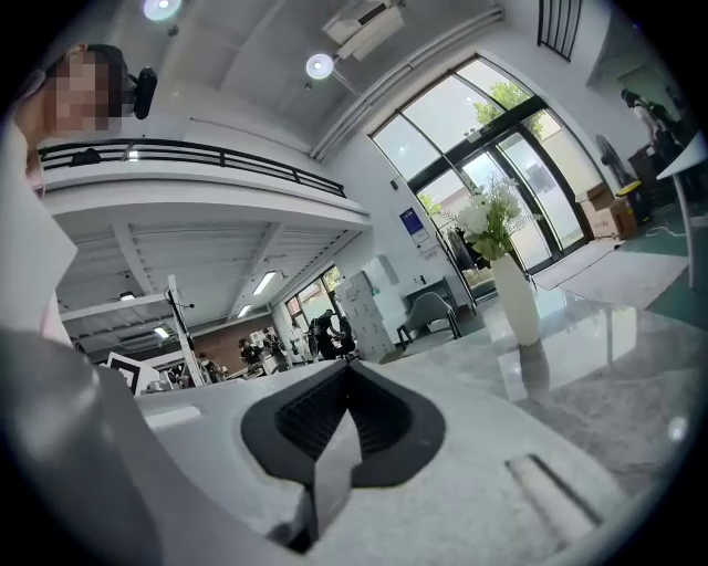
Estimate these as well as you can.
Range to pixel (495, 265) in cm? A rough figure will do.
The camera is 30cm from pixel (495, 265).

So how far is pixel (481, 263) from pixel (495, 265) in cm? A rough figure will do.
roughly 245cm

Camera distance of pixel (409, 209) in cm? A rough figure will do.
Around 289cm.

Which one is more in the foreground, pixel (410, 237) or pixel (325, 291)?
Pixel (410, 237) is nearer the lens.

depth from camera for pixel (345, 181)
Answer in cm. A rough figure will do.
Its depth is about 365cm.

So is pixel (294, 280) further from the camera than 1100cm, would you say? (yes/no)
No.

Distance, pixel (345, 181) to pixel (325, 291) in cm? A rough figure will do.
Roughly 299cm.

